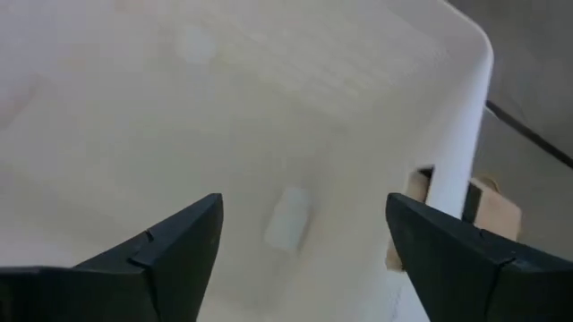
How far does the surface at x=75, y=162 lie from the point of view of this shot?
0.296 meters or so.

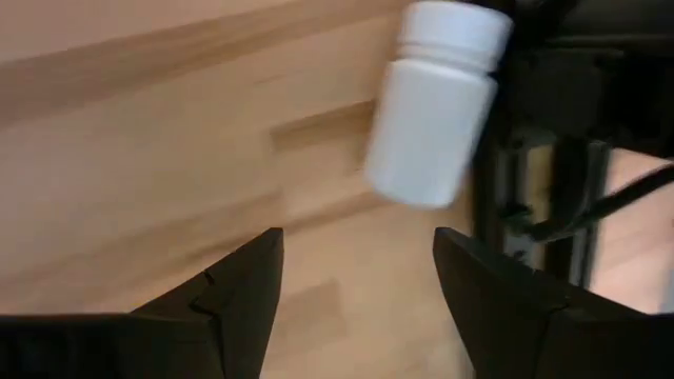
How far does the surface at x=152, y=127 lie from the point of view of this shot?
0.126 meters or so.

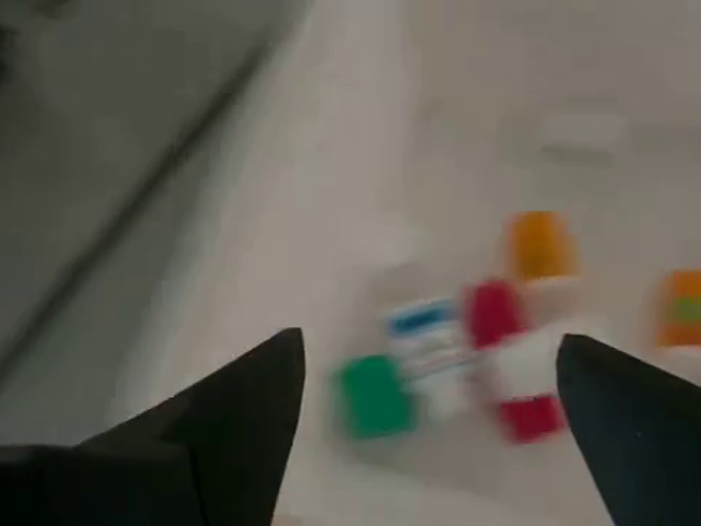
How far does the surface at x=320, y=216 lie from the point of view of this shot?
0.338 meters or so.

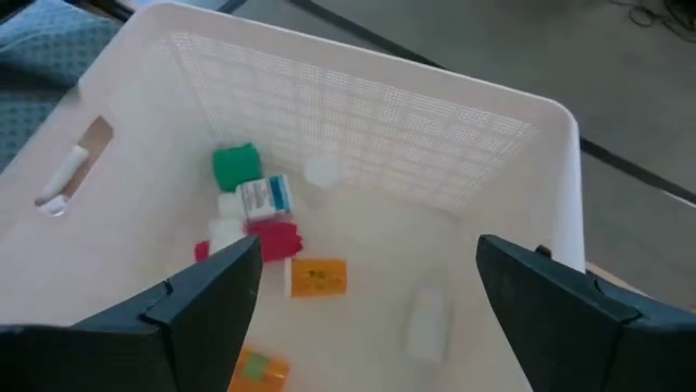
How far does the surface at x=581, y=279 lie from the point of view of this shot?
0.075 meters or so.

